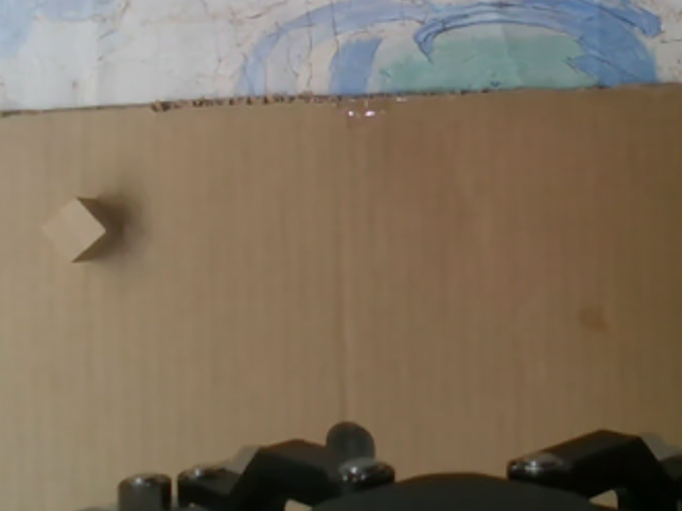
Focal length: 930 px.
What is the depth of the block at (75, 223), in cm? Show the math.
True span ≈ 2.4 cm
Opposite edges: (60, 208), (101, 249)
Span in pixels = √((101 − 60)² + (249 − 208)²) = 58 px
Depth = focal length × true span / span in pixels = 930 × 2.4 / 58 = 38.5 cm
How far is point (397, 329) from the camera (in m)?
0.42
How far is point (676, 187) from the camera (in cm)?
42.0
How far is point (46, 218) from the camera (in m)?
0.42
